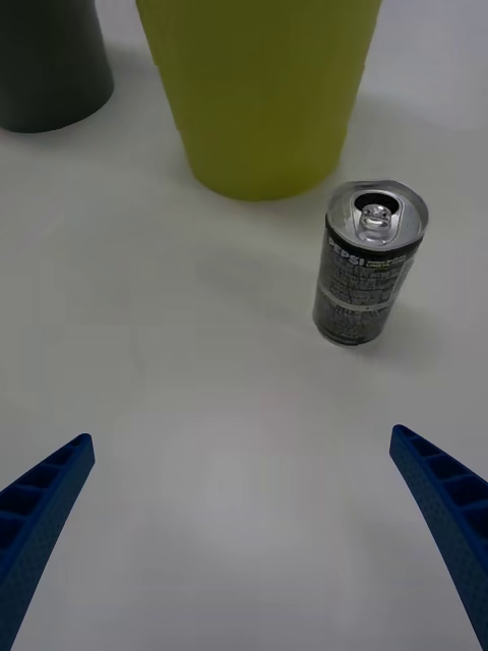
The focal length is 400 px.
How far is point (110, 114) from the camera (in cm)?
46.7
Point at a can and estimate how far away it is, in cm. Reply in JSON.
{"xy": [367, 270], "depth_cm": 21.0}
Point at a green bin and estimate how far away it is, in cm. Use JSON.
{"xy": [258, 91], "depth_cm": 27.4}
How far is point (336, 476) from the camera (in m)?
0.23
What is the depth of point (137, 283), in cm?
32.4
